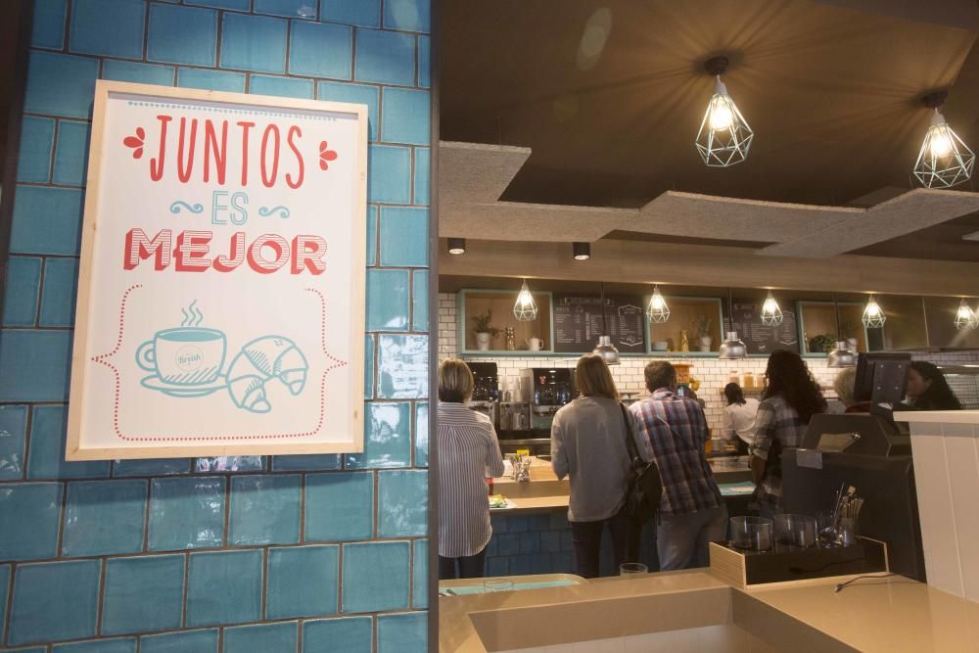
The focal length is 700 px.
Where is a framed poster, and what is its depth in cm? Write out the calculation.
Location: (221, 278)
Opposite edges: (204, 454), (236, 93)
Apparent span = √((236 - 204)² + (454 - 93)²) = 362 px
Actual span ≈ 67.4 cm
Distance = focal length · actual span / apparent span = 700 · 67.4 / 362 = 130.3 cm
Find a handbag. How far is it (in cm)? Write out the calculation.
Location: (640, 481)
Opposite edges: (625, 406), (647, 521)
Apparent span = √((647 - 625)² + (521 - 406)²) = 117 px
Actual span ≈ 52.4 cm
Distance = focal length · actual span / apparent span = 700 · 52.4 / 117 = 313.5 cm
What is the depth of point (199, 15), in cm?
137.1
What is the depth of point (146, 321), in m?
1.270
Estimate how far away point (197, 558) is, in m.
1.258
